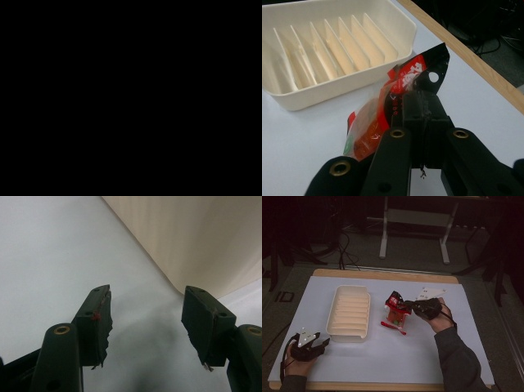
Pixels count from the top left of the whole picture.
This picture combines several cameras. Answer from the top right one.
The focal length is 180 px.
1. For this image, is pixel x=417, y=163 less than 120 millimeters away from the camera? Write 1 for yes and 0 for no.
1
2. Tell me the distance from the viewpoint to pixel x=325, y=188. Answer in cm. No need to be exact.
5
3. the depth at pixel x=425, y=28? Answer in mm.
462
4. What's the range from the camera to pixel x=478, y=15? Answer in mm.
1249
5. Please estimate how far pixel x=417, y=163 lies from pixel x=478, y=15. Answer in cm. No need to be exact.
146
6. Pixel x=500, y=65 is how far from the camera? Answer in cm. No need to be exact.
138
